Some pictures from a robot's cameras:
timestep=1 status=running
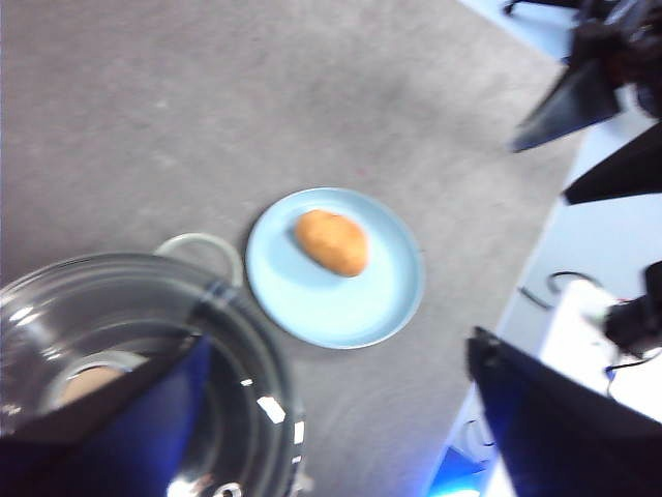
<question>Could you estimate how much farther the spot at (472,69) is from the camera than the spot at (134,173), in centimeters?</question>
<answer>21.6</answer>
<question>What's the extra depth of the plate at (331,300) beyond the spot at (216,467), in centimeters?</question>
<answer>46.8</answer>
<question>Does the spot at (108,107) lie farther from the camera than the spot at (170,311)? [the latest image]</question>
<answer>yes</answer>
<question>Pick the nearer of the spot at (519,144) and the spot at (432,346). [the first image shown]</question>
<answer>spot at (519,144)</answer>
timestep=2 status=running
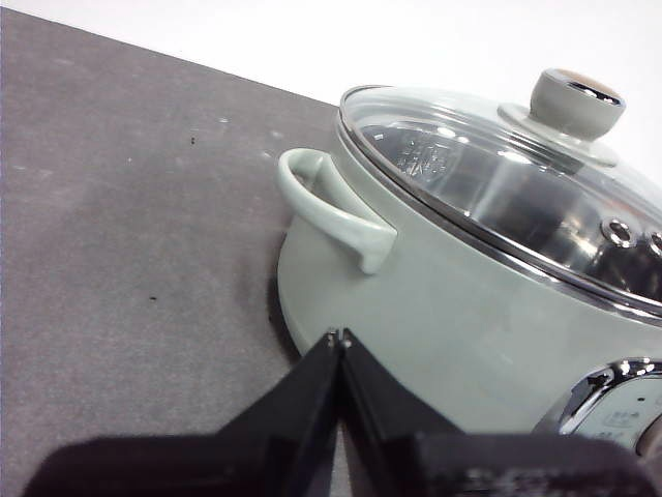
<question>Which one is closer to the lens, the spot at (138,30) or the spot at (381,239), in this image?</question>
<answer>spot at (381,239)</answer>
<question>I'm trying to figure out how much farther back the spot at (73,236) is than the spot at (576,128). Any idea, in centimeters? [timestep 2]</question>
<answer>5.8</answer>
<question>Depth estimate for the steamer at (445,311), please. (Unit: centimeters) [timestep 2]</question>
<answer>18.7</answer>
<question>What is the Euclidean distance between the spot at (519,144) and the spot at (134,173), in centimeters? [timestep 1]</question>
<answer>43.0</answer>
